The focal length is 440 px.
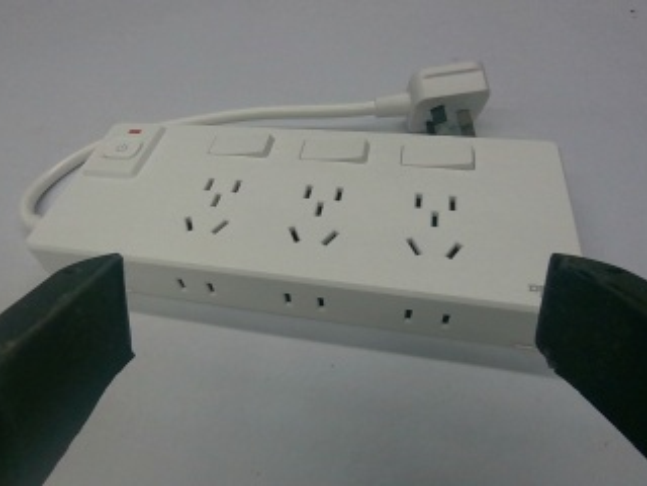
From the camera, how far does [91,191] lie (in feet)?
0.62

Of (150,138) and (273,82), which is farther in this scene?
(273,82)

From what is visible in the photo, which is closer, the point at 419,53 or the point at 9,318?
the point at 9,318

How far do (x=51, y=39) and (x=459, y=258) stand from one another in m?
0.39

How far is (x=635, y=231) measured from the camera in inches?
7.41

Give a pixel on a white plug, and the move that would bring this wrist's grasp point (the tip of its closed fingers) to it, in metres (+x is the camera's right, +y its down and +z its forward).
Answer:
(447, 96), offset (0.057, -0.074, 0.094)

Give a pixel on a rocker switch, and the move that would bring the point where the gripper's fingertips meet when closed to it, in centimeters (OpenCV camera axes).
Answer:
(124, 152), offset (-9.5, -4.9, 9.0)

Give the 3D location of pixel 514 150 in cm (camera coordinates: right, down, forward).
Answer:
(7.9, -3.8, 18.8)

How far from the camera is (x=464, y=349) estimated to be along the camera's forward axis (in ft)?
0.52

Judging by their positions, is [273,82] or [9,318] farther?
[273,82]

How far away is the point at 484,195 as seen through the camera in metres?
0.17

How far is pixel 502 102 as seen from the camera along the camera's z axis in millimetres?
249

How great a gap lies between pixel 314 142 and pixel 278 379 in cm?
10.4

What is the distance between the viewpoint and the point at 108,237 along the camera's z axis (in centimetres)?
17.2

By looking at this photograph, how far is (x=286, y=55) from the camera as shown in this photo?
301 mm

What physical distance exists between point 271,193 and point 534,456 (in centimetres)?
12.8

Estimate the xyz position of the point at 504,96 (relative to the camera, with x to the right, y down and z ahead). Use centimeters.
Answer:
(10.0, -8.2, 25.3)

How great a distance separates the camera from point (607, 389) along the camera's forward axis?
0.262ft

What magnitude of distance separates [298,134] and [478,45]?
0.520 feet
